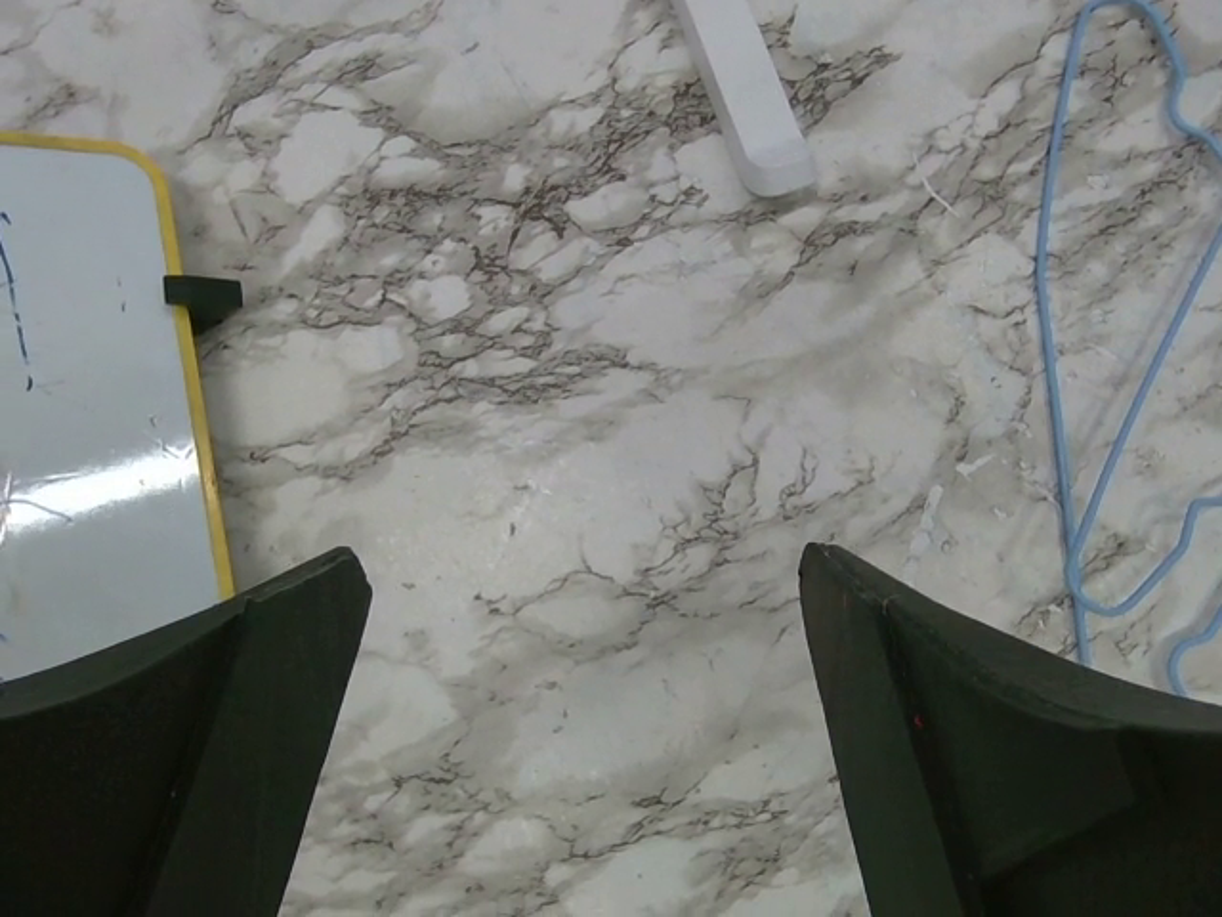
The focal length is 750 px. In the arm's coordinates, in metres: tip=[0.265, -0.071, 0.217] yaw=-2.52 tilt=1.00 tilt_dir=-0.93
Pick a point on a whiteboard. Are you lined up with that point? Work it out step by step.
Whiteboard: pixel (111, 543)
Going straight down, the gripper lands at: (608, 563)
Offset right in the picture ~ -0.205 m
Offset up in the picture ~ 0.008 m
Picture right, in the arm's axes = (cos(yaw), sin(yaw)) = (cos(-2.52), sin(-2.52)) = (-0.813, -0.582)
Picture up, in the arm's axes = (-sin(yaw), cos(yaw)) = (0.582, -0.813)
Move = offset right * picture right + offset up * picture up = -0.205 * (-0.813, -0.582) + 0.008 * (0.582, -0.813) = (0.171, 0.113) m
Target = tip + move = (0.265, -0.071) + (0.171, 0.113) = (0.436, 0.042) m
Distance to move = sqrt(0.171**2 + 0.113**2) = 0.205 m
Lined up (within 0.02 m)? 0.205 >= 0.02, so no
